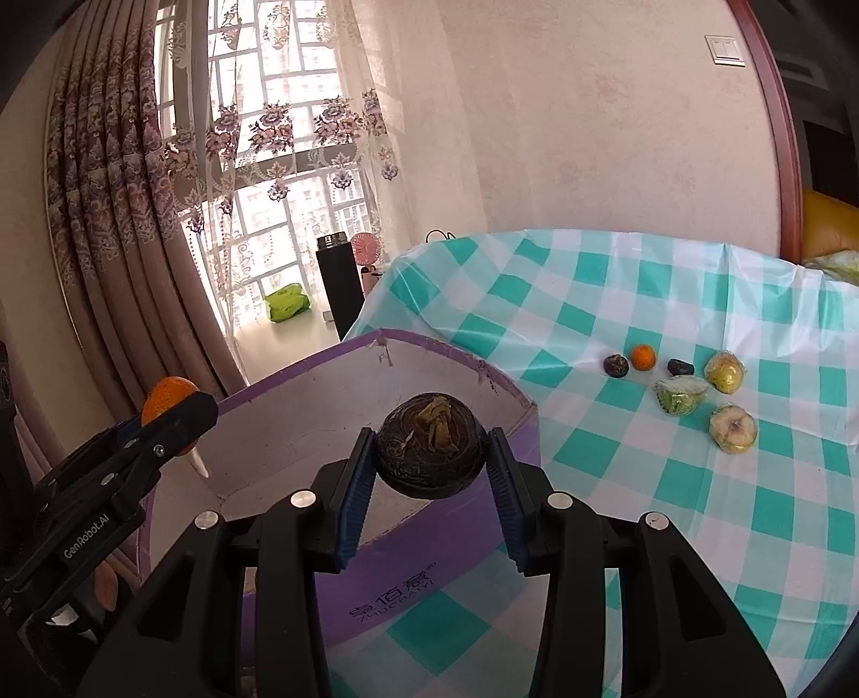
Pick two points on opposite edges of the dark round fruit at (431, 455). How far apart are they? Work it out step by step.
True size ~ 3.8 cm
Opposite edges: (431, 499), (433, 393)
Apparent size = sqrt((433 - 431)**2 + (499 - 393)**2) = 106 px
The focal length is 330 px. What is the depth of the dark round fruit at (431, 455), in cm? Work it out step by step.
Depth = focal length * true size / apparent size = 330 * 3.8 / 106 = 11.8 cm
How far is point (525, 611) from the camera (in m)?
0.18
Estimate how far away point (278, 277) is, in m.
1.17
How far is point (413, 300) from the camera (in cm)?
45.6
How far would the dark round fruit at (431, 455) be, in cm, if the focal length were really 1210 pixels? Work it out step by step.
Depth = focal length * true size / apparent size = 1210 * 3.8 / 106 = 43.4 cm
